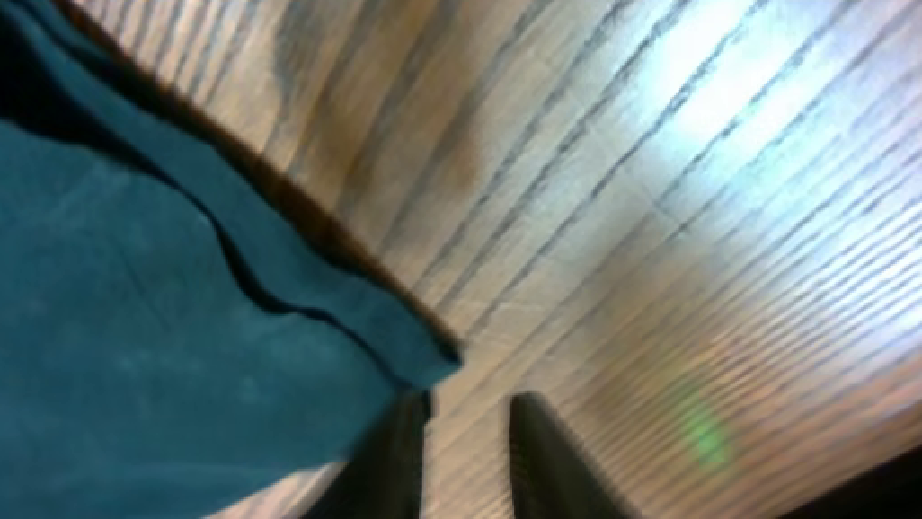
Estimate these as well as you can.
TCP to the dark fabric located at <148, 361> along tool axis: 0.04 meters
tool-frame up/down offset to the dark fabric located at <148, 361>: 0.02 meters down
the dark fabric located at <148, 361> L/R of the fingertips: Left
